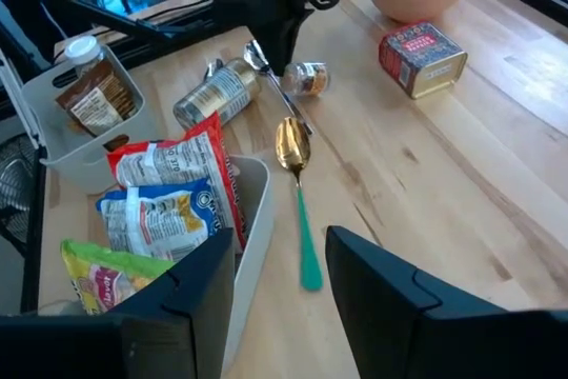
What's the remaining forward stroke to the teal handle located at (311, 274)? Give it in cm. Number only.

19

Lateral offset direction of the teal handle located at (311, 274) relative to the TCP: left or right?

right

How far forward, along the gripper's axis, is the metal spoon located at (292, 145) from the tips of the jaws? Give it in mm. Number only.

289

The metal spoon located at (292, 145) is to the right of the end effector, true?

yes

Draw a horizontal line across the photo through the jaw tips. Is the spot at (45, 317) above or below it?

below

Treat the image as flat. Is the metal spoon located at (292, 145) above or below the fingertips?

above

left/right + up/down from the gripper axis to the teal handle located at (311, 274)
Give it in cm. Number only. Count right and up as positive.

4, -14

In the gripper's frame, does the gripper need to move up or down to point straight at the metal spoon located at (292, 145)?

down

